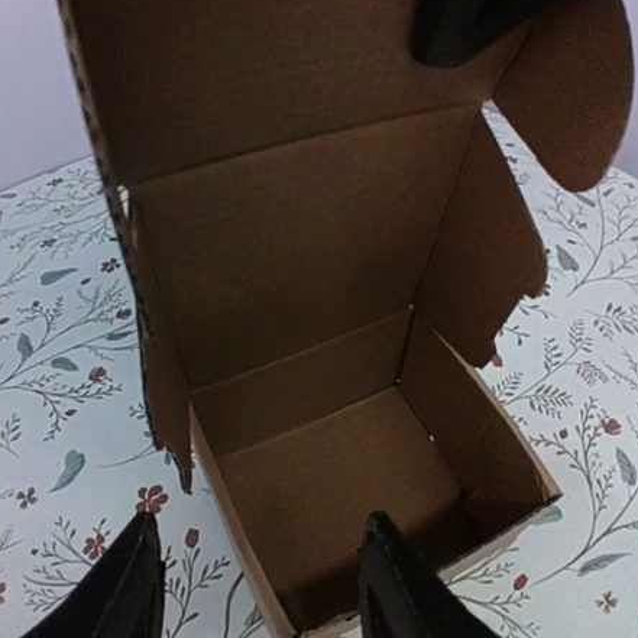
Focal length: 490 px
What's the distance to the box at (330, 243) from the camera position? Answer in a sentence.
The camera is 0.142m from the box at (330, 243).
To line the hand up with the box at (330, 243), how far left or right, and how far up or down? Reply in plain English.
Needs 0.020m to the right and 0.038m up to point at the box at (330, 243).
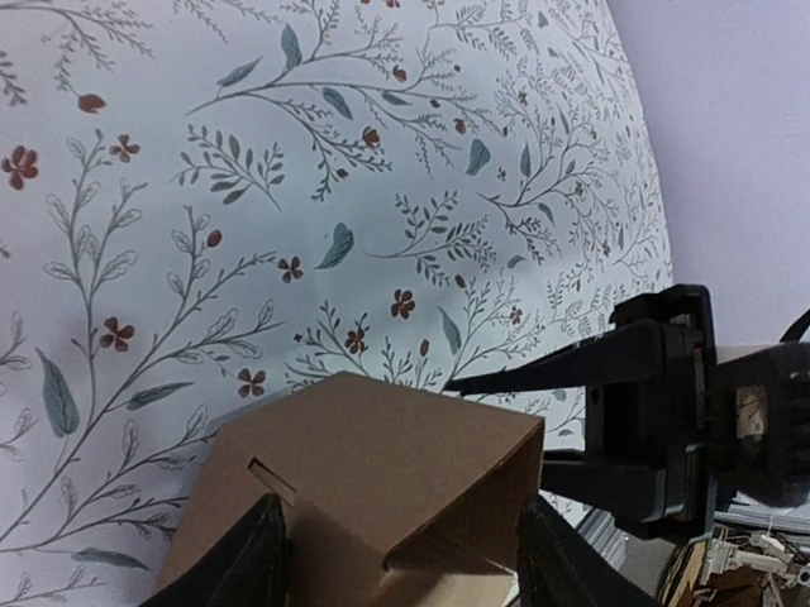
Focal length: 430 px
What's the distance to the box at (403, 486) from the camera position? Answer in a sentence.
The camera is 0.096m from the box at (403, 486).
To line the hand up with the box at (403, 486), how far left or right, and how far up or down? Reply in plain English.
Needs 0.000m to the right and 0.005m up to point at the box at (403, 486).
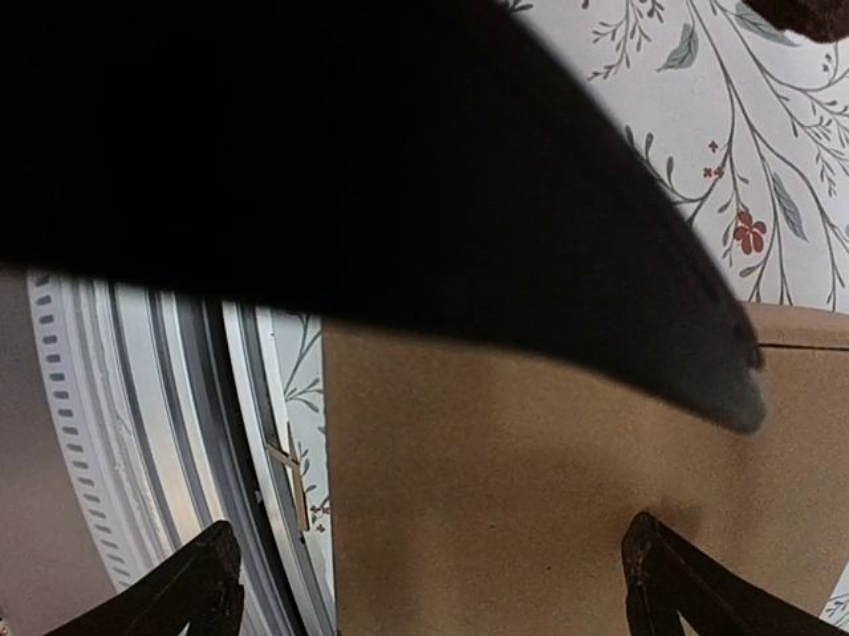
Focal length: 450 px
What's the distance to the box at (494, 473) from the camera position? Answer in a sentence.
The camera is 0.095m from the box at (494, 473).
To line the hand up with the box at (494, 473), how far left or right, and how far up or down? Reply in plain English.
Needs 0.014m to the right and 0.015m up to point at the box at (494, 473).
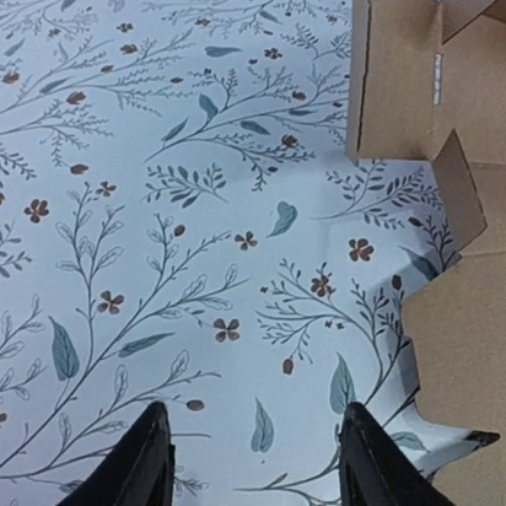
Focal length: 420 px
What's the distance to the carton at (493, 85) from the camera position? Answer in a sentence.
The camera is 0.237m from the carton at (493, 85).
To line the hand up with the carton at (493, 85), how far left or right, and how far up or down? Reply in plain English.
Needs 0.155m to the right and 0.061m up to point at the carton at (493, 85).
